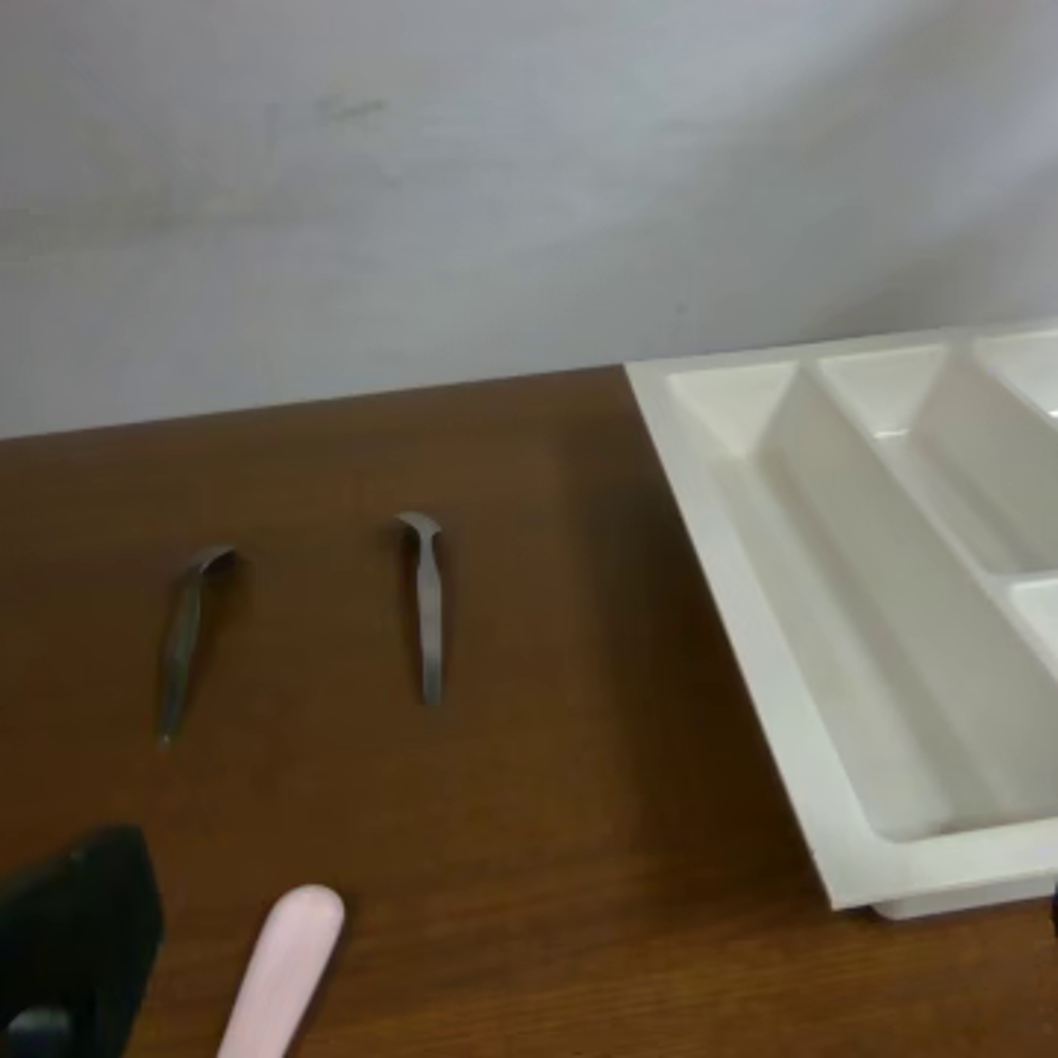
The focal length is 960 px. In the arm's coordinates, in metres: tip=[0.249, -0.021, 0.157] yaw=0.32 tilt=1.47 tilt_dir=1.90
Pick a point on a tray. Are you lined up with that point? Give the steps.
Tray: at (1027, 662)
Where the gripper would land if lowered vertically: below the picture
Gap right in the picture ≈ 0.123 m
Gap up in the picture ≈ 0.170 m
Picture right, in the arm's axes = (cos(yaw), sin(yaw)) = (cos(0.32), sin(0.32)) = (0.949, 0.315)
Picture up, in the arm's axes = (-sin(yaw), cos(yaw)) = (-0.315, 0.949)
Move = gap right × picture right + gap up × picture up = 0.123 × (0.949, 0.315) + 0.170 × (-0.315, 0.949) = (0.063, 0.200) m
Goal = tip + move = (0.249, -0.021) + (0.063, 0.200) = (0.312, 0.179) m
Distance to move = √(0.063² + 0.200²) = 0.210 m
Lined up (within 0.02 m)? 0.210 ≥ 0.02, so no
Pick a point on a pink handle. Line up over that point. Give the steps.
Pink handle: at (301, 930)
Where the gripper would land if lowered vertically: below the picture
Gap right in the picture ≈ -0.100 m
Gap up in the picture ≈ 0.108 m
Picture right, in the arm's axes = (cos(yaw), sin(yaw)) = (cos(0.32), sin(0.32)) = (0.949, 0.315)
Picture up, in the arm's axes = (-sin(yaw), cos(yaw)) = (-0.315, 0.949)
Move = gap right × picture right + gap up × picture up = -0.100 × (0.949, 0.315) + 0.108 × (-0.315, 0.949) = (-0.129, 0.071) m
Goal = tip + move = (0.249, -0.021) + (-0.129, 0.071) = (0.120, 0.050) m
Distance to move = √((-0.129)² + 0.071²) = 0.147 m
Lined up before moving (within 0.02 m)? 0.147 ≥ 0.02, so no
